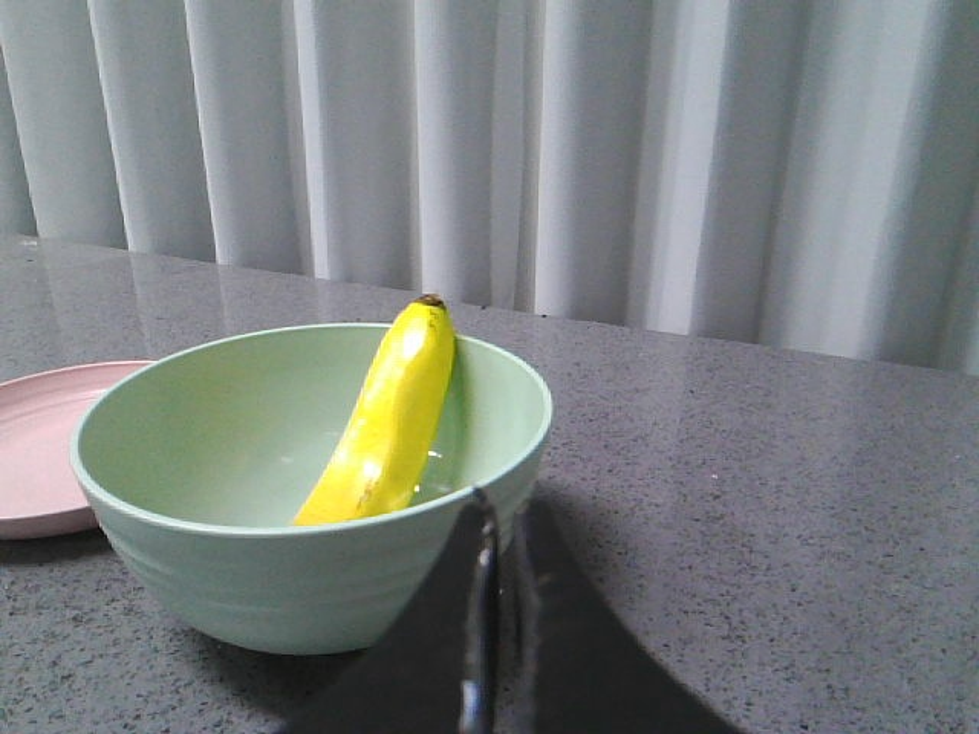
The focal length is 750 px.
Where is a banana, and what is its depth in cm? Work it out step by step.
Pixel: (375, 467)
Edges: (355, 404), (431, 441)
Size in pixels = sqrt((431 - 355)^2 + (441 - 404)^2) = 85 px
Real size ≈ 4.2 cm
Depth = focal length * real size / size in pixels = 750 * 4.2 / 85 = 37.1 cm
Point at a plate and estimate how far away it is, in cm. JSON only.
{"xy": [42, 405], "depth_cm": 51.7}
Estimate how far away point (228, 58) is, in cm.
79.6
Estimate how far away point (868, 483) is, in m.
0.454
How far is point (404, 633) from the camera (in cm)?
7.9
